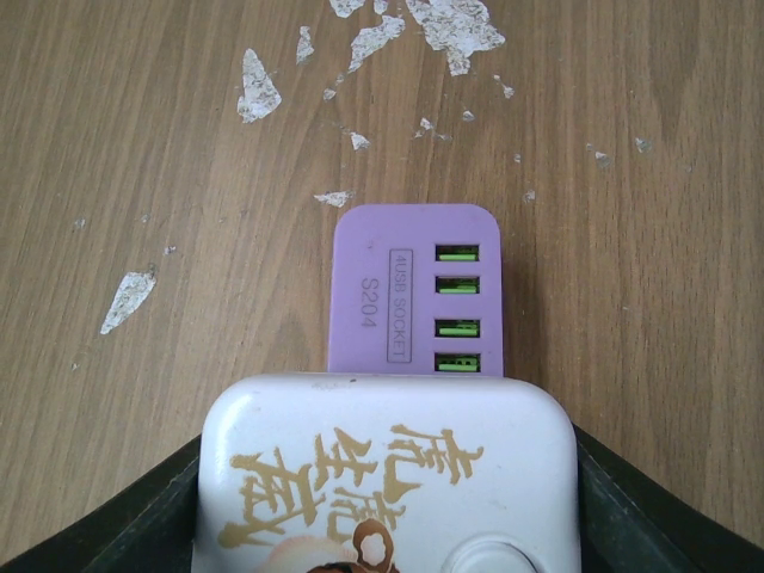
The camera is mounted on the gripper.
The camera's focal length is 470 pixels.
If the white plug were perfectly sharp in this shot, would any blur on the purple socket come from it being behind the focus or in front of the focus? Behind the focus
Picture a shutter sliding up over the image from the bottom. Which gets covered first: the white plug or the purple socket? The white plug
